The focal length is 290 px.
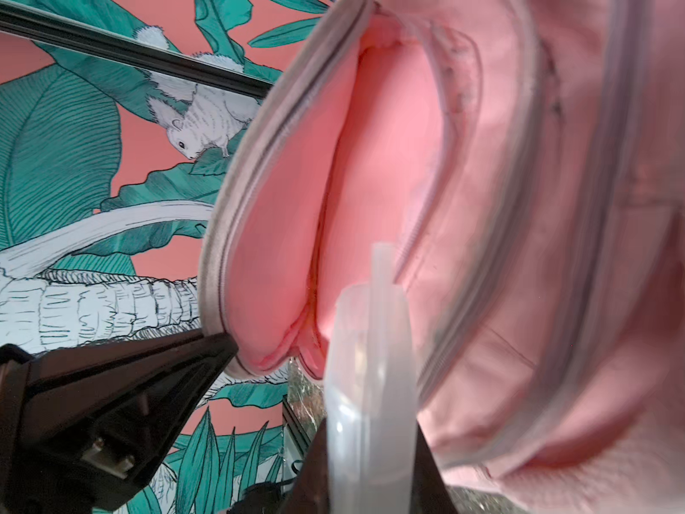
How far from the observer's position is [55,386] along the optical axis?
13.5 cm

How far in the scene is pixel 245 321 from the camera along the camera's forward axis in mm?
173

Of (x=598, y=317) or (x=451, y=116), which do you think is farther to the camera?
(x=451, y=116)

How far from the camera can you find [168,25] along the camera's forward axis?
584mm

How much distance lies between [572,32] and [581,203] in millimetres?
51

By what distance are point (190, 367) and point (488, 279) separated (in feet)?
0.494

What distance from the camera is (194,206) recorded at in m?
0.684

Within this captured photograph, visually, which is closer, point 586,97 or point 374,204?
point 586,97

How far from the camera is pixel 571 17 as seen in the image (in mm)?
90

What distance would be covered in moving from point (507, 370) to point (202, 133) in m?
0.766

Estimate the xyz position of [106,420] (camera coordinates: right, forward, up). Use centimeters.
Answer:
(-10.4, 13.4, -6.8)

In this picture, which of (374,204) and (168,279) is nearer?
(374,204)

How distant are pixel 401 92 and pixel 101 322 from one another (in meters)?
0.722

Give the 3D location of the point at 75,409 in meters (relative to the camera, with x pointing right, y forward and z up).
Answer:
(-0.109, 0.125, -0.059)

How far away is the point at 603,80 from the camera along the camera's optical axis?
89 millimetres

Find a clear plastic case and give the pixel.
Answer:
(370, 356)

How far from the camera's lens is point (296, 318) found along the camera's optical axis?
0.211 meters

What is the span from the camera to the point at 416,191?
0.397 ft
